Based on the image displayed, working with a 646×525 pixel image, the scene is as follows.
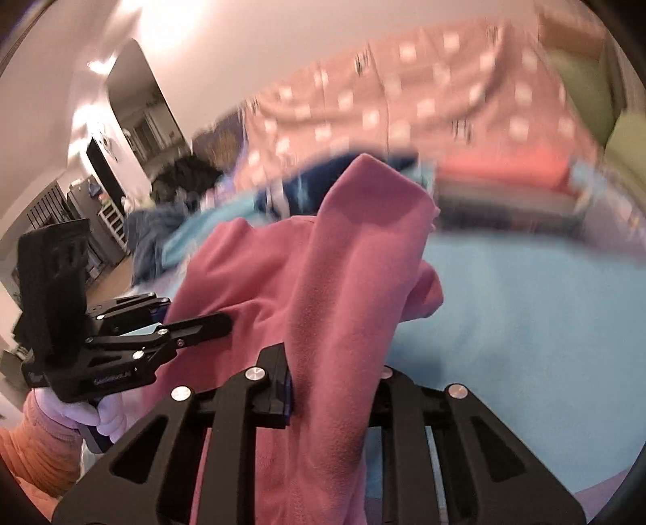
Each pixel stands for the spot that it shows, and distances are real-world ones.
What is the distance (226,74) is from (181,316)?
1.575 metres

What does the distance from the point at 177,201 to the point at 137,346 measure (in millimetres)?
1217

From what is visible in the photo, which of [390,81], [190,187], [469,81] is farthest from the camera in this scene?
[190,187]

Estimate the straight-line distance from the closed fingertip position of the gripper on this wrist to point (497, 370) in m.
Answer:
0.132

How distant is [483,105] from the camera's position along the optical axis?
0.559m

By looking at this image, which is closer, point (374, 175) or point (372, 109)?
point (374, 175)

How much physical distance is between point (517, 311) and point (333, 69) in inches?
44.81

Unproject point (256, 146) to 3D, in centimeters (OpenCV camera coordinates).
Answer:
(-30.8, -57.0, 109.0)

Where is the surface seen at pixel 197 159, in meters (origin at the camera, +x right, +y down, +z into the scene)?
(-0.687, -0.580, 1.183)

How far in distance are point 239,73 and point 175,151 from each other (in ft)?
9.425

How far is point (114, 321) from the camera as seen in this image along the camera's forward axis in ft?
0.455

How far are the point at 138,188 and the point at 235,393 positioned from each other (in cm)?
354.2

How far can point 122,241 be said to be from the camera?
10.881 feet

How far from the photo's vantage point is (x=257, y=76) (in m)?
1.048

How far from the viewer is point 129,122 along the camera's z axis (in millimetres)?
2454

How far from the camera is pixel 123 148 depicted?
83.19 inches

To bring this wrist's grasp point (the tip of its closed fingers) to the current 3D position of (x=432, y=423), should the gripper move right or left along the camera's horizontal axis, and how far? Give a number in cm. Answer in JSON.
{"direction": "right", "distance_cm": 3.6}

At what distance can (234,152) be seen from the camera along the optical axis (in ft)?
3.903

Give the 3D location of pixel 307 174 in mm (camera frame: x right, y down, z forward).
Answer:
(-21, -149, 397)

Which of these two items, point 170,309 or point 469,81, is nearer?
point 170,309

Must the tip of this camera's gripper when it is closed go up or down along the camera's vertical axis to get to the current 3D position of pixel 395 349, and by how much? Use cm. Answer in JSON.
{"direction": "down", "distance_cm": 3.3}

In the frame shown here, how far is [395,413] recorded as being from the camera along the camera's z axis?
0.200 feet

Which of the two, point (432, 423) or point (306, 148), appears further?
point (306, 148)

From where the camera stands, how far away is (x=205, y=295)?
169 millimetres

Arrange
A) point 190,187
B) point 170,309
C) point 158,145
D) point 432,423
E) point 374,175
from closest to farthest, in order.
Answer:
point 432,423
point 374,175
point 170,309
point 190,187
point 158,145

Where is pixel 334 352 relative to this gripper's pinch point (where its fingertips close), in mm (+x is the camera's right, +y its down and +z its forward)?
(4, -6, -49)

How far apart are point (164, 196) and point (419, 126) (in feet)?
4.191
